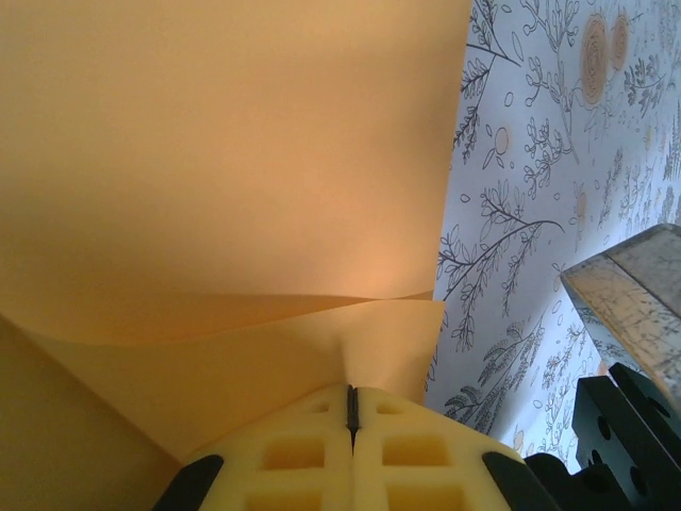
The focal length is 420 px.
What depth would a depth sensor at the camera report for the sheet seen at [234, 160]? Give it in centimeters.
~6.9 centimeters
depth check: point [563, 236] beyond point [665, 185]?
no
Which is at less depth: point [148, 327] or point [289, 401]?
point [148, 327]
